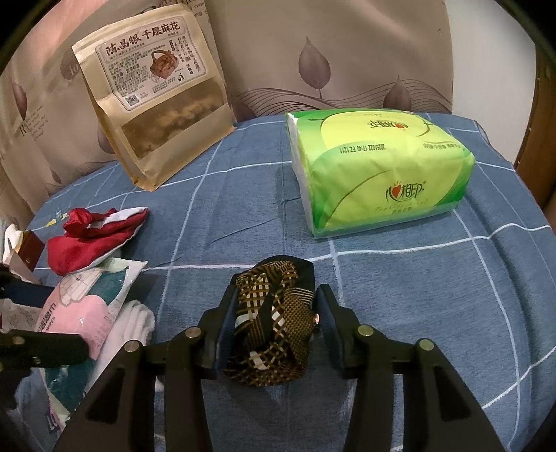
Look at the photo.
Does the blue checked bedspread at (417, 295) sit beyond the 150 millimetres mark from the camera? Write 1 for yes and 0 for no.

0

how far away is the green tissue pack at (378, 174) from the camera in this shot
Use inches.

About 4.4 inches

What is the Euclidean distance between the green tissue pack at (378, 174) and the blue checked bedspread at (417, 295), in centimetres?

About 8.0 centimetres

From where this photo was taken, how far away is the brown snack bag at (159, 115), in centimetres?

About 20.2 centimetres

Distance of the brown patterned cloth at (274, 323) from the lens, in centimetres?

About 9.3 centimetres

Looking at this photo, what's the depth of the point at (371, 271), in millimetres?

About 127 millimetres

